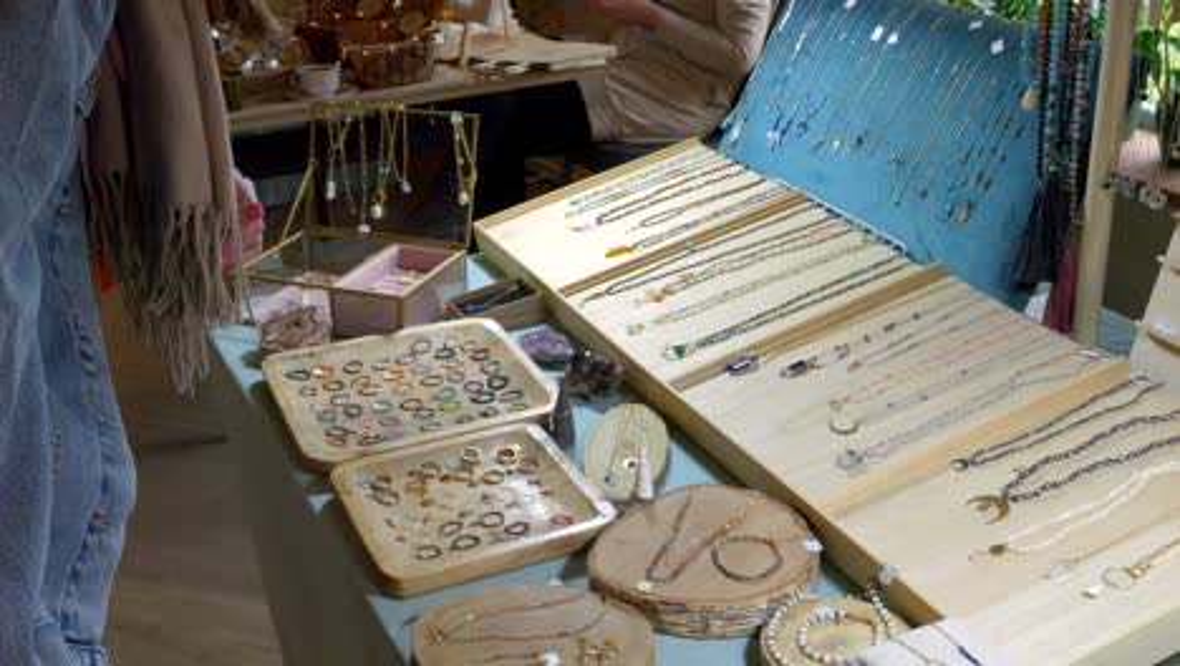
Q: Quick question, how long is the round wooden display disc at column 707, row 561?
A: 0.2 meters
